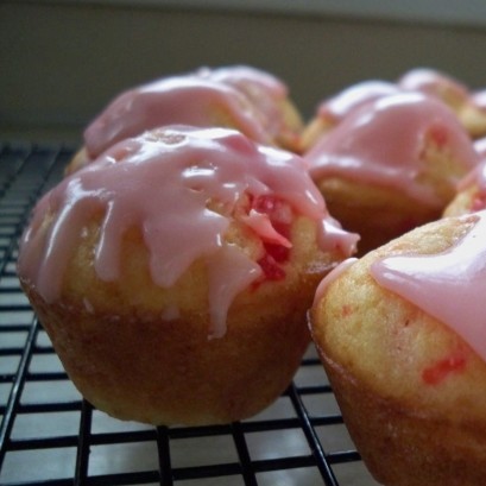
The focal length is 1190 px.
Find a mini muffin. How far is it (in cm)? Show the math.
Location: (180, 275)
Opposite edges: (51, 341), (322, 201)
Size in pixels = sqrt((322 - 51)^2 + (341 - 201)^2) = 305 px
Physical size: about 4.4 cm
Distance = focal length * physical size / size in pixels = 1190 * 4.4 / 305 = 17.2 cm
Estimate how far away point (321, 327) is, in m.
0.17
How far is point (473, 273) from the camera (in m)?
0.15
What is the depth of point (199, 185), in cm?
17.1
